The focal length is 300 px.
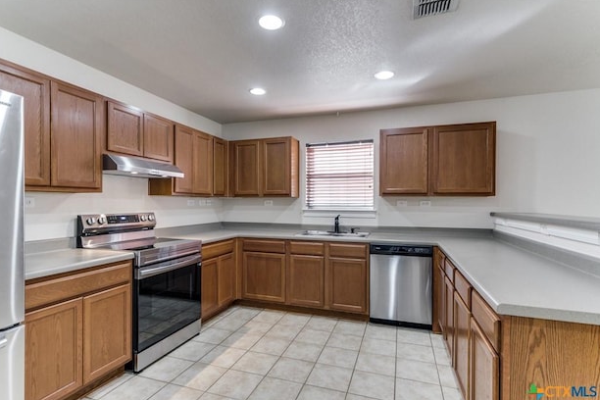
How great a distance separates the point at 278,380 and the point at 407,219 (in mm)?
2418

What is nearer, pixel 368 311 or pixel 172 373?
pixel 172 373

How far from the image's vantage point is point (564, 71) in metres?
2.68

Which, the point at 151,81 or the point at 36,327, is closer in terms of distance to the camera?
the point at 36,327

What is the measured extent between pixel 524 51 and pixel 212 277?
3504 millimetres

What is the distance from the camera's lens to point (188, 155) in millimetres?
3450

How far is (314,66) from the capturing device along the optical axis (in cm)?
256

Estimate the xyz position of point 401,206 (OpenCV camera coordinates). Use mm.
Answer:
(1280, 82, 3751)

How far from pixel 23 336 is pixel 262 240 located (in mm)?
2393

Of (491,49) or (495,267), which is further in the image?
(491,49)

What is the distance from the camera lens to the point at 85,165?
2.31 m

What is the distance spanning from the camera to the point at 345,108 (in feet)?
12.3

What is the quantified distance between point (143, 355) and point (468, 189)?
3470mm

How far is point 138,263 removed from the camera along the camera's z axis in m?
2.30

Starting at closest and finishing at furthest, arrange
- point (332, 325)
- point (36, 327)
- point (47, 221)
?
point (36, 327) < point (47, 221) < point (332, 325)

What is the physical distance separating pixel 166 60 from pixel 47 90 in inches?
33.7

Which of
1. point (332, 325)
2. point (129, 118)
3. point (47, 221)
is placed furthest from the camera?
point (332, 325)

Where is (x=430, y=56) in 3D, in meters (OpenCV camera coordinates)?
(1.05, -1.15, 2.39)

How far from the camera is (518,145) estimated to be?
335cm

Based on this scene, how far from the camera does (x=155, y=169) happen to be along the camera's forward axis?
9.14 feet

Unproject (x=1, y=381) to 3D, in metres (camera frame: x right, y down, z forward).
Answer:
(-1.48, 0.90, 1.44)

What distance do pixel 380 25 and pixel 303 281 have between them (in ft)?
8.82

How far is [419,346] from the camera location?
2755mm
